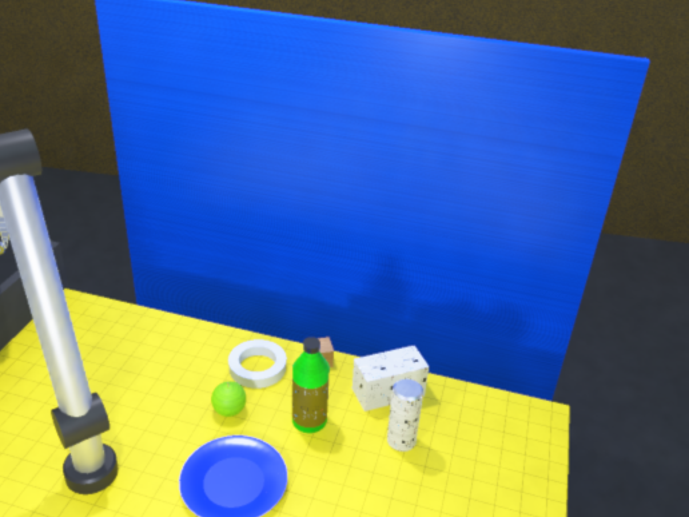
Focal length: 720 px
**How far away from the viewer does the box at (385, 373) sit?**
4.4 ft

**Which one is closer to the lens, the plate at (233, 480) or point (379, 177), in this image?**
The plate at (233, 480)

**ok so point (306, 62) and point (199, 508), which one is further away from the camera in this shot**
Point (306, 62)

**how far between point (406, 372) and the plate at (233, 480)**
1.2 ft

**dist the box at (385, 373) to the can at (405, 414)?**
0.4 ft

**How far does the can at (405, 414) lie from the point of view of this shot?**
4.1 ft

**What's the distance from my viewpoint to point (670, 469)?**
8.0 ft

